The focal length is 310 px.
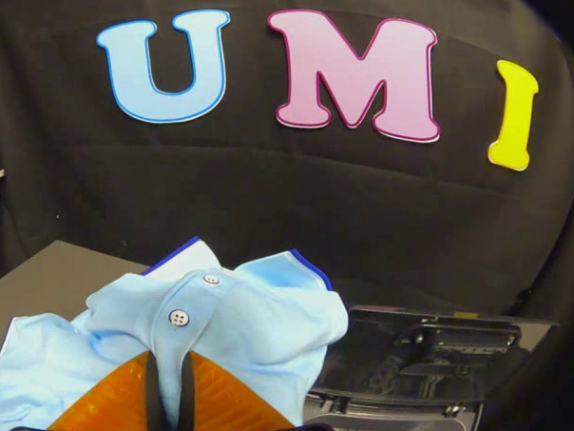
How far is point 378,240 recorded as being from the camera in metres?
0.807

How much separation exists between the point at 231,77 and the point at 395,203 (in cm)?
50.7

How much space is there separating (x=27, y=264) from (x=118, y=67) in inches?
22.56

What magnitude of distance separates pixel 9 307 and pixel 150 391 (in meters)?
0.353

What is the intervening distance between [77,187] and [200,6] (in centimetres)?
69.6

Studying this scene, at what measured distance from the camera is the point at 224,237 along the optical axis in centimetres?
84.5

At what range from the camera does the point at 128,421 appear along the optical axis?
2.69 inches

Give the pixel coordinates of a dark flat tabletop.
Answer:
(4, 323)

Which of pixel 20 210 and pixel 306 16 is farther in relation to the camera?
pixel 20 210

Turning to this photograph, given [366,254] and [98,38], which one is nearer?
[98,38]

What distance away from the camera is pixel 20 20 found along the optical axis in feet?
1.547

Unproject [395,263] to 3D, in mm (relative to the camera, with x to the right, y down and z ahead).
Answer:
(315, 141, 834)

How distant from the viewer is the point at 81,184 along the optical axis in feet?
2.523

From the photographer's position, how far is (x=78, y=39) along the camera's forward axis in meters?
0.541

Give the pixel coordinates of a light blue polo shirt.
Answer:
(222, 323)

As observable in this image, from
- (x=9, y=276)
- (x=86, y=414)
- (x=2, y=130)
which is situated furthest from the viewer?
(x=2, y=130)

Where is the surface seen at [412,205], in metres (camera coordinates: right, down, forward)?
(0.326, -0.033, 0.747)

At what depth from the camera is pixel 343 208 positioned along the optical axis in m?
0.776

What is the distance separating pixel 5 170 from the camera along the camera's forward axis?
660mm
